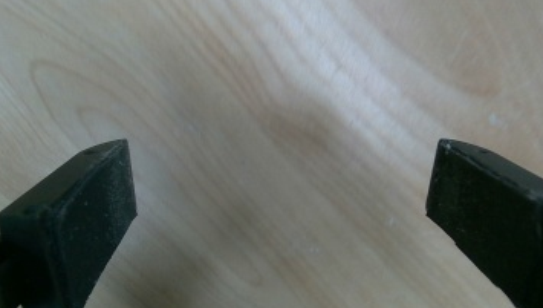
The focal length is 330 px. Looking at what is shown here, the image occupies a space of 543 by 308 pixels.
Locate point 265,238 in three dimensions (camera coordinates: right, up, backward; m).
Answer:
(-0.003, -0.036, -0.145)

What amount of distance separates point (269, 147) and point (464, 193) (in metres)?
0.071

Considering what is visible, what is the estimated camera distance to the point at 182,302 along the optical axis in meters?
0.149

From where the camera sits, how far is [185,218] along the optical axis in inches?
5.42

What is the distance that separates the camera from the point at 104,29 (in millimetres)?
113

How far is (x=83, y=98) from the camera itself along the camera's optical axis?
0.119 m

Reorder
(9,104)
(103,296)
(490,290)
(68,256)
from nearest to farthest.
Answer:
(68,256) → (9,104) → (103,296) → (490,290)

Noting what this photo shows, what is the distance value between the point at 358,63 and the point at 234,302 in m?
0.116

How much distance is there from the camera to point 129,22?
0.113 m

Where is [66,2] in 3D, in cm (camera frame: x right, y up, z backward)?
(-7.0, 5.1, -10.9)

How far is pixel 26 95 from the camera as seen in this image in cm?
11.6

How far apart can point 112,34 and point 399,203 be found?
133 millimetres

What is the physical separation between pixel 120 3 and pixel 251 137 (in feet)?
0.217

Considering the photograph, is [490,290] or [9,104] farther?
[490,290]

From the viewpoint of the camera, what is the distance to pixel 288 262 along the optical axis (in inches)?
5.90

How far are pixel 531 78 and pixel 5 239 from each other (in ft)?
0.592

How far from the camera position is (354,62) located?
12.7 centimetres

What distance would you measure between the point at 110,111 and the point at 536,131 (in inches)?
6.96

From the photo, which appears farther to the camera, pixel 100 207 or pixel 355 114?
pixel 355 114

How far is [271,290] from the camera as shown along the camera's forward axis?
153 millimetres

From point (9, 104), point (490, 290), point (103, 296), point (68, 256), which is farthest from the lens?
point (490, 290)

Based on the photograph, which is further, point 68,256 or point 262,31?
point 262,31

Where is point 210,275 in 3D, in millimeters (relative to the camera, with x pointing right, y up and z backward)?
(-27, -53, -147)
